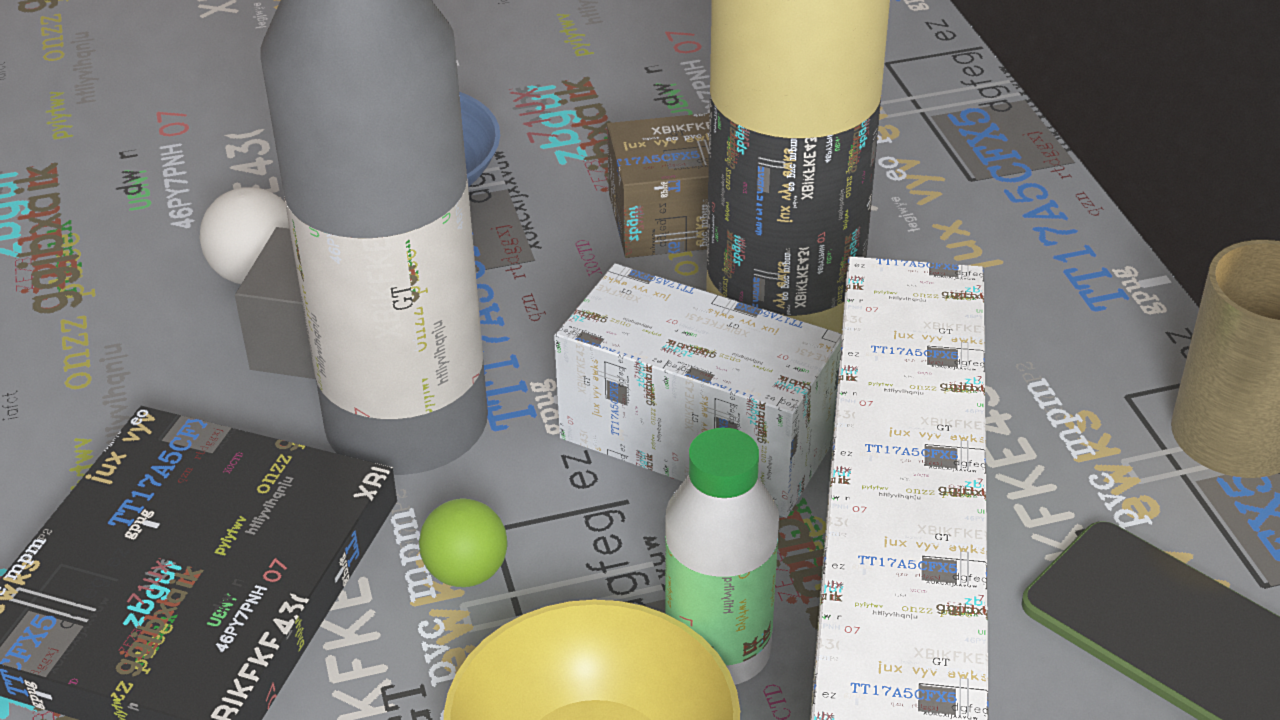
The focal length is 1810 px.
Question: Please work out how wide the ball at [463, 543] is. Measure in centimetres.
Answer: 4.1

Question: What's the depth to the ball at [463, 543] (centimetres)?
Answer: 85.9

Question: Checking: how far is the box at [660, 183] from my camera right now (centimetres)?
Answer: 104.8

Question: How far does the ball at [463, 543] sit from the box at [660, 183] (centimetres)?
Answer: 28.4

